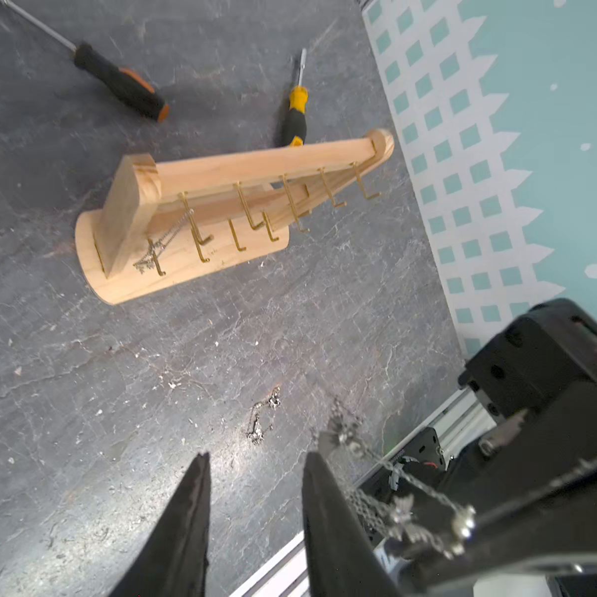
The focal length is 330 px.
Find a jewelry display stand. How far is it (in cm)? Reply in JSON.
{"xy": [218, 173], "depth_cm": 20.3}
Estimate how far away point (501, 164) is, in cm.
56.4
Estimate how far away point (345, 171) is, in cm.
31.4
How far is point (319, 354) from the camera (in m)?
0.457
